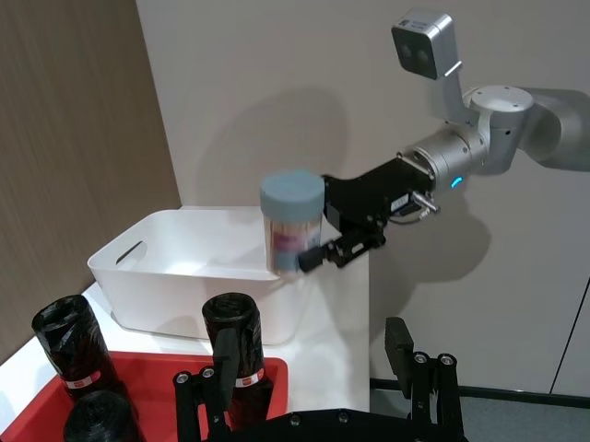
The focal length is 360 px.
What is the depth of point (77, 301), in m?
0.333
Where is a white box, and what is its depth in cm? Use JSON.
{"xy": [179, 258], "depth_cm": 67.1}
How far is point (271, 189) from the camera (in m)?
0.287
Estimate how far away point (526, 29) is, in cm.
69.0
